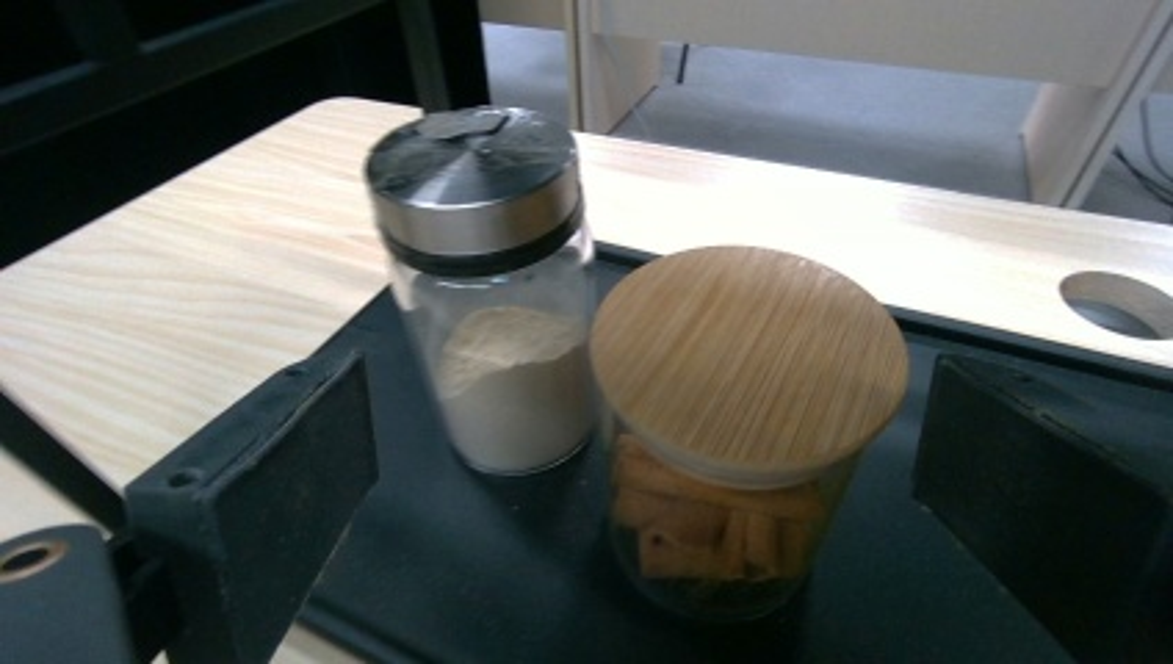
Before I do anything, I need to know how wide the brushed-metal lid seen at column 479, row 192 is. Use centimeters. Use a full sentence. Width-wise, the brushed-metal lid seen at column 479, row 192 comes in at 5.3 centimeters.
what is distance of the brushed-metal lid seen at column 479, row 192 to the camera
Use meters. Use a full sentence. Looking through the camera, the brushed-metal lid seen at column 479, row 192 is about 0.147 meters away.
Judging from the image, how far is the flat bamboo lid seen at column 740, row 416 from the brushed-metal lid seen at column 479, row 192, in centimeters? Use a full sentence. In the real scene, the flat bamboo lid seen at column 740, row 416 and the brushed-metal lid seen at column 479, row 192 are separated by 8.2 centimeters, point to point.
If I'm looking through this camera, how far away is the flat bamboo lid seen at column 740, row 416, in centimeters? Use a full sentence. In camera coordinates, the flat bamboo lid seen at column 740, row 416 has a depth of 13.6 centimeters.
